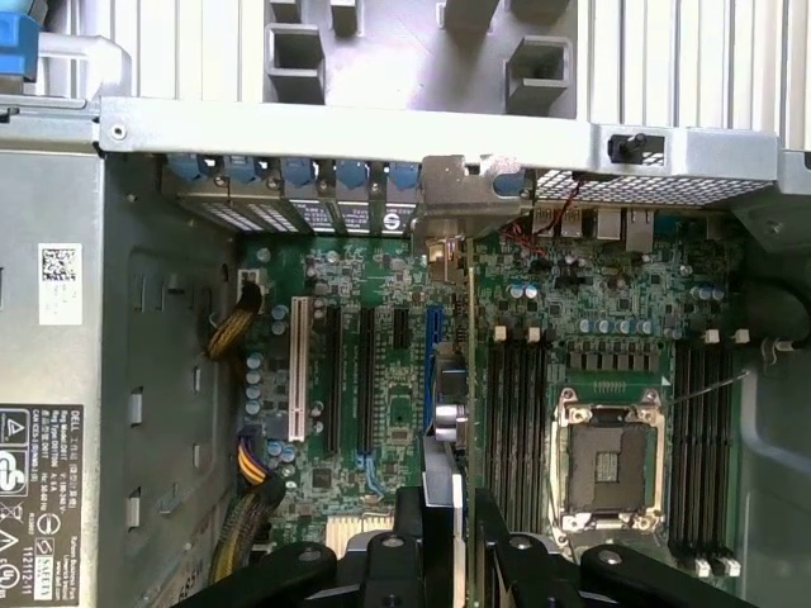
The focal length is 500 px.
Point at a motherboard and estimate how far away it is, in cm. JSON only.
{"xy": [596, 335], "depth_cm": 31.9}
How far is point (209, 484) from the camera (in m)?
0.268
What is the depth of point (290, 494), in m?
0.307
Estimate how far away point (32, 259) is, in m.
0.155
